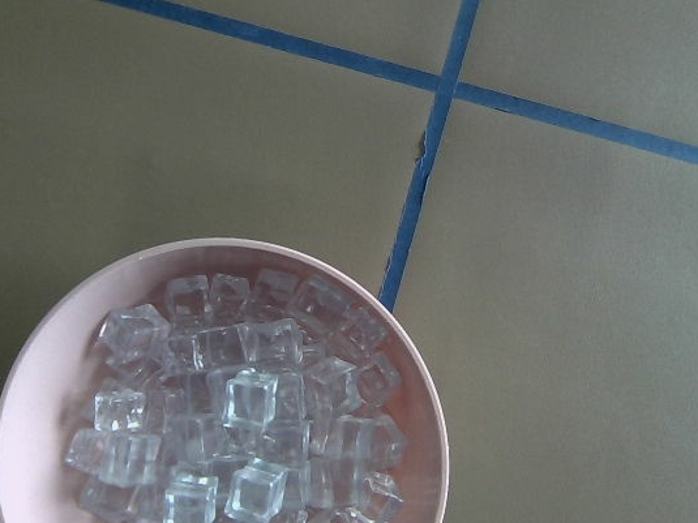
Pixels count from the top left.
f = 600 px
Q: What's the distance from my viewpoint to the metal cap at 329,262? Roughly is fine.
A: no metal cap in this image
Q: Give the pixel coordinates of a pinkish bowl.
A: 46,364
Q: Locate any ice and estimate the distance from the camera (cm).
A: 235,429, 30 centimetres
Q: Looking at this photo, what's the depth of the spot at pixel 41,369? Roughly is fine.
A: about 28 centimetres
